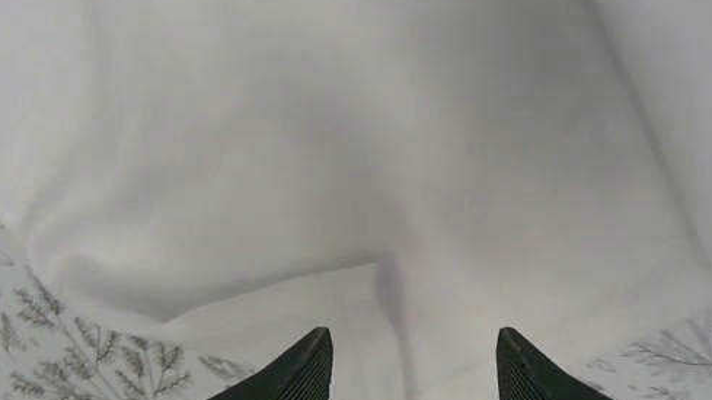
**What's the forward offset of the plain white soft cloth t-shirt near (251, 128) from the fingertips along the tool axis?**
~0.088 m.

**By how much, and which way, is the plain white soft cloth t-shirt off to the side of the gripper?**
0.059 m left.

